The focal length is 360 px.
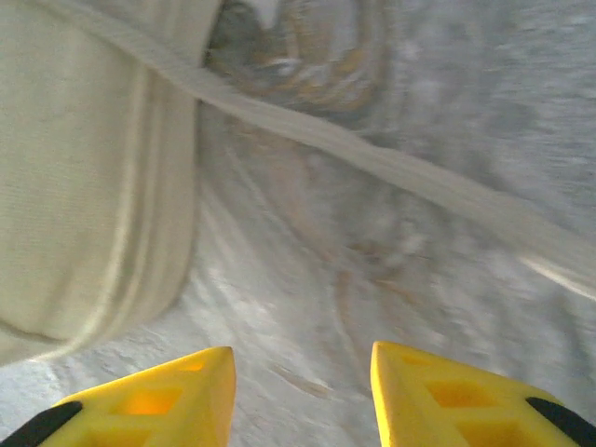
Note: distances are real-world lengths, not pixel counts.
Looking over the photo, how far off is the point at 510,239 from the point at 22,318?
0.151 metres

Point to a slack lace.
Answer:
(372, 158)

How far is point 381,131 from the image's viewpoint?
12.6 cm

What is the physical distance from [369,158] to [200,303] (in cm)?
9.0

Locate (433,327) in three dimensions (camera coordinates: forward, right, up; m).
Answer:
(0.132, 0.049, -0.038)

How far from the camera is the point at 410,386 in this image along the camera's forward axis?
0.068 m

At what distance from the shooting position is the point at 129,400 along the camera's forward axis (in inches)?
2.72

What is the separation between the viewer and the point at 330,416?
0.146 meters

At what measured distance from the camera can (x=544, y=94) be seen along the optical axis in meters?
0.114

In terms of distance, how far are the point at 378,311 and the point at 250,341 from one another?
5.4cm

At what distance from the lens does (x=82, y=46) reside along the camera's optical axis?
9.4 cm

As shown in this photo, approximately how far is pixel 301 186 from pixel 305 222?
1.3 cm

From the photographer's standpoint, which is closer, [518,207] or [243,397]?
[518,207]

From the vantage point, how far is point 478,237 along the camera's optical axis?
124 millimetres

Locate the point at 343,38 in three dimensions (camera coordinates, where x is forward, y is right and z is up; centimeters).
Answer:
(12.5, 1.5, 6.4)

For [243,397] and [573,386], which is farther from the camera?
[243,397]

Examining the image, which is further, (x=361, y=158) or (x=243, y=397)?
(x=243, y=397)

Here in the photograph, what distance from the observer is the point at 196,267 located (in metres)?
0.150
